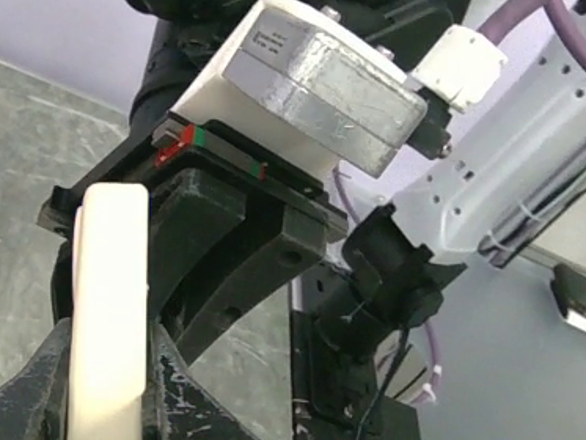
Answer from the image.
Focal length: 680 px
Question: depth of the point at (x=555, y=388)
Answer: The depth at the point at (x=555, y=388) is 80 cm.

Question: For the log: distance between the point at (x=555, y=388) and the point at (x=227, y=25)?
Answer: The vector from the point at (x=555, y=388) to the point at (x=227, y=25) has a length of 67 cm.

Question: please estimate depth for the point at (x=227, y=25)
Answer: From the look of it, the point at (x=227, y=25) is 26 cm from the camera.

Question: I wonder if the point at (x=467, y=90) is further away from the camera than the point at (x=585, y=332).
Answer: no

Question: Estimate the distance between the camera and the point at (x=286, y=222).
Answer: The depth of the point at (x=286, y=222) is 22 cm.

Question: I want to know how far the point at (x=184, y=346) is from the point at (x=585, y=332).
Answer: As the crow flies, the point at (x=184, y=346) to the point at (x=585, y=332) is 80 cm.

